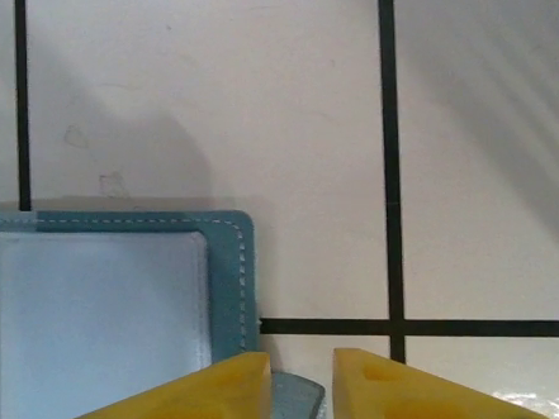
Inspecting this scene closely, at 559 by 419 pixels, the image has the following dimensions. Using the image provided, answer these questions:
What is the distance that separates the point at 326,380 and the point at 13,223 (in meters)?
0.092

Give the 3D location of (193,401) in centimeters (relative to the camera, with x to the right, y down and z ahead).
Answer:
(-1.2, 2.8, 7.3)

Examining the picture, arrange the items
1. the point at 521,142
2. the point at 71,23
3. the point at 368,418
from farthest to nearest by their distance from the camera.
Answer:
the point at 71,23 → the point at 521,142 → the point at 368,418

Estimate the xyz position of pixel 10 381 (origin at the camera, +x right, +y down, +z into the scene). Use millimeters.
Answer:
(-69, 44, 131)

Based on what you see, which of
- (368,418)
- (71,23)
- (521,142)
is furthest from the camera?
(71,23)

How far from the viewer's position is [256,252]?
0.416 ft

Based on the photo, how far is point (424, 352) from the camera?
4.71 inches

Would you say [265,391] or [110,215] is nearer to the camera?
[265,391]

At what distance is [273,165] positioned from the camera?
0.125 m

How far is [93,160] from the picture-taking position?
0.135 meters

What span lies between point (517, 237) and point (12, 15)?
145 millimetres

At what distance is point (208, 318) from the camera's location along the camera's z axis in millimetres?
122

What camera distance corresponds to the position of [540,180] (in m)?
0.113

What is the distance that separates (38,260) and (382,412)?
0.097 m

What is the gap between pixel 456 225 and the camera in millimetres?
117

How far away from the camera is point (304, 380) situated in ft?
0.409

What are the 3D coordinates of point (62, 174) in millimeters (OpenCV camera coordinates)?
(-59, -10, 137)

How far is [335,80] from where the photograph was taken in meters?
0.122

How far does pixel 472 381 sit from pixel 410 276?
1.12 inches

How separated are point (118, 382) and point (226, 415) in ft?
0.219

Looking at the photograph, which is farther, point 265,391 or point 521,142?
point 521,142

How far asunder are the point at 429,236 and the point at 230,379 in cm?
6.1
